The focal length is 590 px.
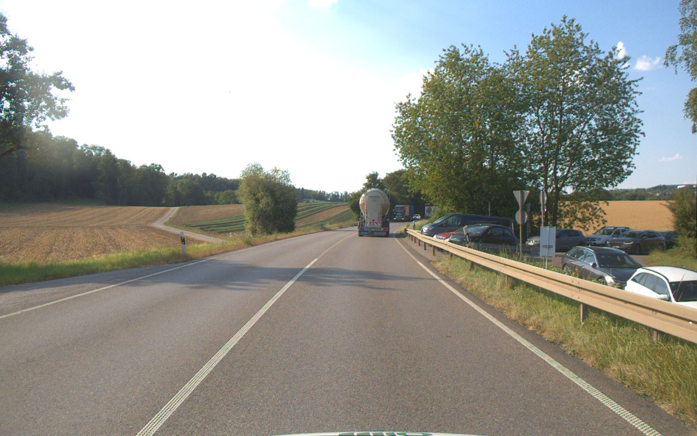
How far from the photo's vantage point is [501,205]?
146 ft

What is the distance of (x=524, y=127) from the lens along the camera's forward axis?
4022cm

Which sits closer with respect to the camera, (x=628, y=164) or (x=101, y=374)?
(x=101, y=374)

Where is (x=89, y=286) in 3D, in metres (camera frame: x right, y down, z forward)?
(-5.83, 1.51, 12.89)

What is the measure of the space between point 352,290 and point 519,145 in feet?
101

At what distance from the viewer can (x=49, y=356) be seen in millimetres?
6412

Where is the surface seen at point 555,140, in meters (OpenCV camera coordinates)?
(13.73, -4.80, 40.03)

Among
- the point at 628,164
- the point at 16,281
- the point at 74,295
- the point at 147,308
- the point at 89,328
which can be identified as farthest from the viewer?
the point at 628,164

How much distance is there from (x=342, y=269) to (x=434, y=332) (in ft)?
31.1

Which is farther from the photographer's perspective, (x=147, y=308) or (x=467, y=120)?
(x=467, y=120)

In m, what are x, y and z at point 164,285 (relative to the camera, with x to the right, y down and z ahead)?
(-4.28, 1.52, 13.25)

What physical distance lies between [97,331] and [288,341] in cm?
272

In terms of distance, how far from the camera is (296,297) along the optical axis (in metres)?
11.2

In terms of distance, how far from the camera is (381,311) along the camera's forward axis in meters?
9.67

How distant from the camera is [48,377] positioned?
218 inches

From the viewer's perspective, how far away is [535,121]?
135ft

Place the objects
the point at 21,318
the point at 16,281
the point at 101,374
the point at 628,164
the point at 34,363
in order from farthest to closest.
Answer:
the point at 628,164 → the point at 16,281 → the point at 21,318 → the point at 34,363 → the point at 101,374

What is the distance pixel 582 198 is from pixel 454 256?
29110 mm

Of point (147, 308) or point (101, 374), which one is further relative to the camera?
point (147, 308)

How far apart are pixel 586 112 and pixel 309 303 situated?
33340 millimetres

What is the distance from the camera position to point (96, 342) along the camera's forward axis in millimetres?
7166

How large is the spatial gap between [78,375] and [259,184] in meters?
64.8

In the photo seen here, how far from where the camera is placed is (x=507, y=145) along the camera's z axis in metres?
38.9
